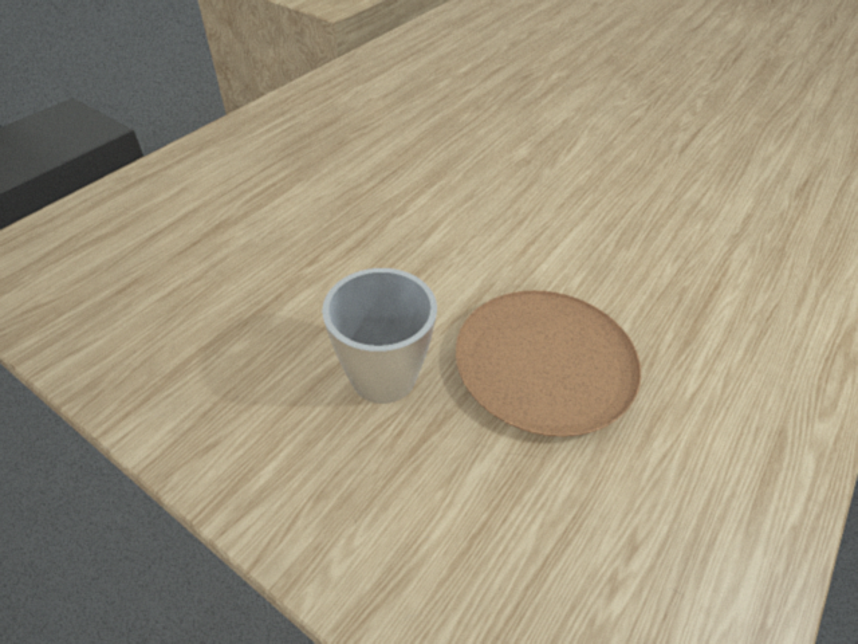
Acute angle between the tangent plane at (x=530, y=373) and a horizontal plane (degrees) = 0
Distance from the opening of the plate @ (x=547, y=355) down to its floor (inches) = 0.4
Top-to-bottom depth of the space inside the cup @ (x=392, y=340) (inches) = 3.4
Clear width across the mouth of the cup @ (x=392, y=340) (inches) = 3.0
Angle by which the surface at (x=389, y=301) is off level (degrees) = 81
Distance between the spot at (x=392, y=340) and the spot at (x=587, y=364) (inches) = 6.9
